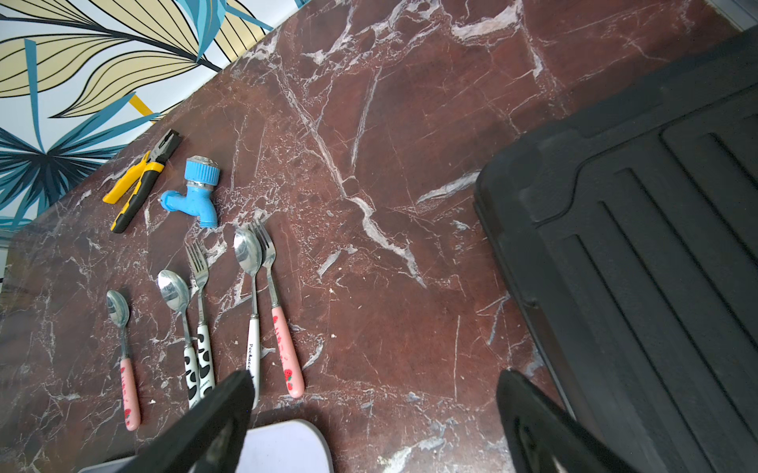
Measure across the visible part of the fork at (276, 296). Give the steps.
Real size ≈ 17.8 cm
Endpoints: (260, 222), (298, 397)
Size in pixels = sqrt((298 - 260)^2 + (397 - 222)^2) = 179 px
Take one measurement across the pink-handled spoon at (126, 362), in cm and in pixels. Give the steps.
Real size ≈ 17.3 cm
Endpoints: (115, 291), (136, 428)
Size in pixels = sqrt((136 - 115)^2 + (428 - 291)^2) = 139 px
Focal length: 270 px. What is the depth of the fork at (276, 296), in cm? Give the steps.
Depth = focal length * real size / size in pixels = 270 * 17.8 / 179 = 26.8 cm
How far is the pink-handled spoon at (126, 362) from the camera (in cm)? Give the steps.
Depth = focal length * real size / size in pixels = 270 * 17.3 / 139 = 33.6 cm
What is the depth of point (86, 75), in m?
0.40
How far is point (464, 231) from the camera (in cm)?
23.0
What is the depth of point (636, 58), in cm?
20.9
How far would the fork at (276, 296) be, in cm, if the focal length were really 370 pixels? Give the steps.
Depth = focal length * real size / size in pixels = 370 * 17.8 / 179 = 36.8 cm
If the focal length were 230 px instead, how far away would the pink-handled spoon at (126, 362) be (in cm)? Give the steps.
Depth = focal length * real size / size in pixels = 230 * 17.3 / 139 = 28.6 cm
